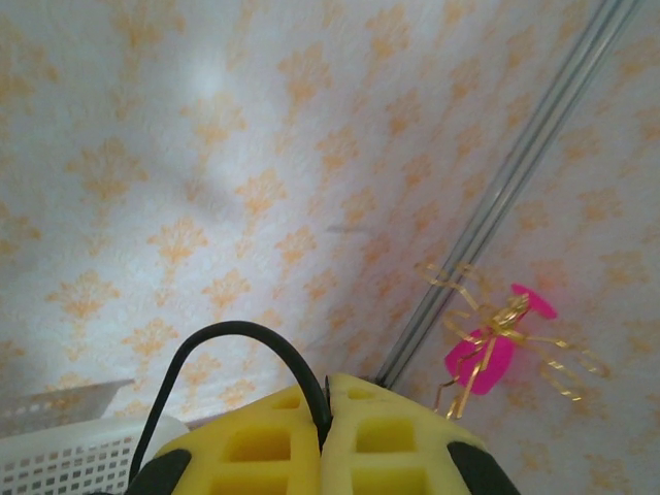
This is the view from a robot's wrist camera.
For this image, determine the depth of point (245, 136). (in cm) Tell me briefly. I'd say 36.8 cm.
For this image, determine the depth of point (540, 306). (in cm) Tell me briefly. I'd say 58.7 cm.
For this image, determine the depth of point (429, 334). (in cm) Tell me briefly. I'd say 76.3 cm.
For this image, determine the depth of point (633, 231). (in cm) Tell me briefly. I'd say 53.7 cm.
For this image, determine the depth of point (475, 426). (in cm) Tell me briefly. I'd say 69.3 cm.
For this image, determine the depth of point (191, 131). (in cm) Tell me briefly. I'd say 33.7 cm.
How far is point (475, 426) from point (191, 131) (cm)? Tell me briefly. Looks like 65.4 cm.
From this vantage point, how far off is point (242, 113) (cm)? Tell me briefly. Looks like 35.3 cm.
